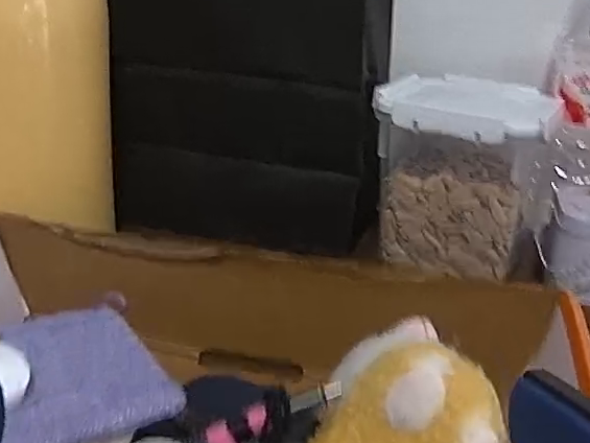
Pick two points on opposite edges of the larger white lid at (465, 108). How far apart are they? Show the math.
Real span: about 12.0 cm
Endpoints: (375, 95), (549, 120)
Span in the image = sqrt((549 - 375)^2 + (120 - 95)^2) = 176 px
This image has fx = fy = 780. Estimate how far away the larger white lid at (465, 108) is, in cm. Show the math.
Distance from the camera = focal length * real span / span in the image = 780 * 12.0 / 176 = 53.2 cm
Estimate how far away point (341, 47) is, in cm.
52.4
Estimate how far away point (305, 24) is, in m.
0.530
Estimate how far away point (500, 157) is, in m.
0.490
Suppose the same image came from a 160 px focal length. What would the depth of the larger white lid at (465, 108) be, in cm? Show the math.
Distance from the camera = focal length * real span / span in the image = 160 * 12.0 / 176 = 10.9 cm
